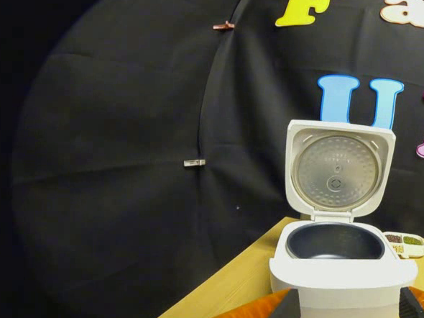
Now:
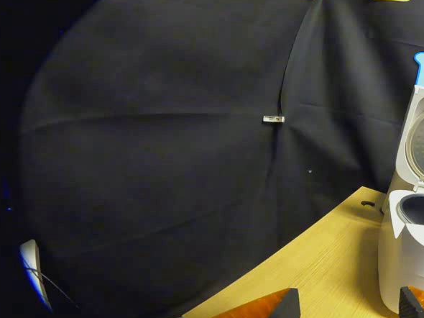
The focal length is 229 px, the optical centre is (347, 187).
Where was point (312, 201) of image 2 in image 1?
[244, 235]
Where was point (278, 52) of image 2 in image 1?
[191, 96]
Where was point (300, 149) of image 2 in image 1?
[223, 188]
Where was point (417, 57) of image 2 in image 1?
[321, 81]
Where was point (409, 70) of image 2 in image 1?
[314, 96]
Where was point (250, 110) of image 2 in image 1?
[171, 157]
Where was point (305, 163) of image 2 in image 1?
[230, 200]
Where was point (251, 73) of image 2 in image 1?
[167, 120]
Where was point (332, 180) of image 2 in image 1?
[259, 213]
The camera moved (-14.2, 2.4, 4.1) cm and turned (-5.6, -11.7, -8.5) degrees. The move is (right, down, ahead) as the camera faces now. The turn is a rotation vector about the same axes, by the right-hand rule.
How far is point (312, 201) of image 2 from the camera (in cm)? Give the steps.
In image 1: (244, 235)
Lens distortion: too large to triangulate
Estimated depth: about 106.0 cm
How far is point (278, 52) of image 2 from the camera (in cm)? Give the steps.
In image 1: (191, 96)
Lens distortion: too large to triangulate
Estimated depth: about 73.2 cm
